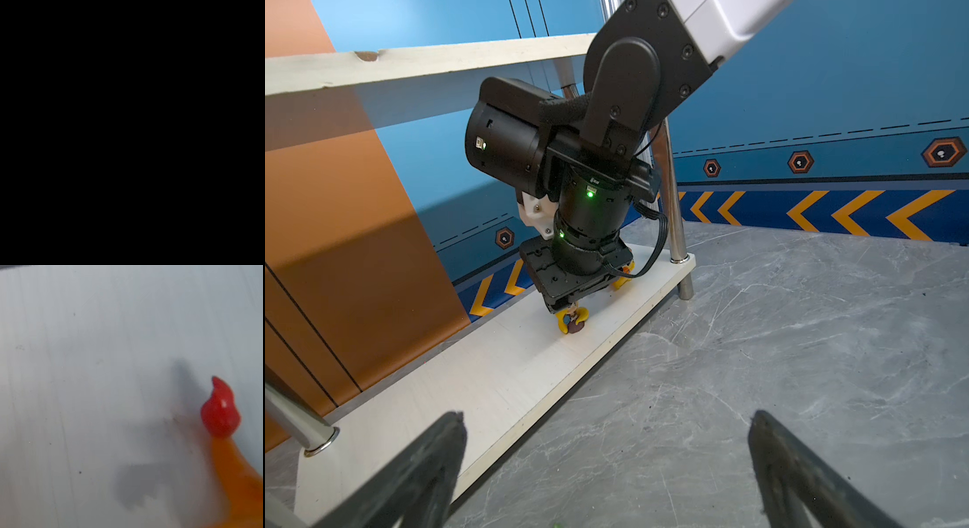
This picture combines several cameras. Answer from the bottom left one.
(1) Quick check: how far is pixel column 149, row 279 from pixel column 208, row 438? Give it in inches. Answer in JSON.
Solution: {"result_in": 3.0}
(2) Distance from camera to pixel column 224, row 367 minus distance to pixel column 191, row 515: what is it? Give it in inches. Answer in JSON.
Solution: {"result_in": 1.0}
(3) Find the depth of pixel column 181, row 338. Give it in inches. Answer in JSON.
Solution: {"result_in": 6.6}
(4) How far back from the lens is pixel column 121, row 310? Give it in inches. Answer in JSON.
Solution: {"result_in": 6.5}
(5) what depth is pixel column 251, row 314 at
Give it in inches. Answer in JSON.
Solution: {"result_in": 7.1}
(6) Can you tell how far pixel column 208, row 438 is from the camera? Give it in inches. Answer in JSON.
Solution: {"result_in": 6.2}
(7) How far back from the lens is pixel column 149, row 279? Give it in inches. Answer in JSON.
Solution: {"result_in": 6.8}
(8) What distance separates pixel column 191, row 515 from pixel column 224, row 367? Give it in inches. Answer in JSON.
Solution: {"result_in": 2.5}
